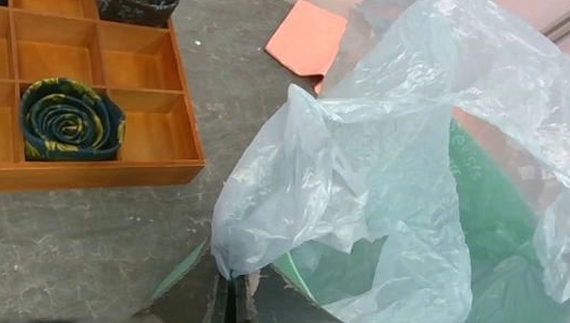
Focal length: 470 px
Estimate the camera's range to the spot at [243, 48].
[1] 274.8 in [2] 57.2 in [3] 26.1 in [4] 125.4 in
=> 3
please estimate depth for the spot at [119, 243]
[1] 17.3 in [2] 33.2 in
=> 1
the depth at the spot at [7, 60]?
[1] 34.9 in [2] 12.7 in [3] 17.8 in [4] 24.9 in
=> 3
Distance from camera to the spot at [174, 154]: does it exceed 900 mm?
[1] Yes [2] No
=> 2
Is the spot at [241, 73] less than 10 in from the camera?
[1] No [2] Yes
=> 1
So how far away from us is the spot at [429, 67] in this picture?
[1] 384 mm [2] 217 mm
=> 2
